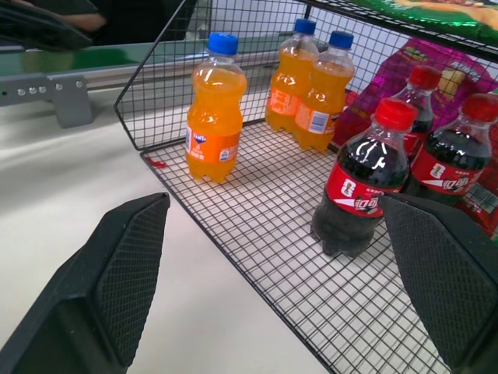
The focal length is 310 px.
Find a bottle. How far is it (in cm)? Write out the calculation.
Location: (219, 81)
Edge pixels: (208, 176), (224, 33)
Size in pixels = √((224 − 208)² + (176 − 33)²) = 144 px
Actual size ≈ 15.4 cm
Depth = focal length × actual size ÷ size in pixels = 310 × 15.4 ÷ 144 = 33.2 cm
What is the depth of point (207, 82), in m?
0.302
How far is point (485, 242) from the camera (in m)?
0.066
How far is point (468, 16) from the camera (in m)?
0.168
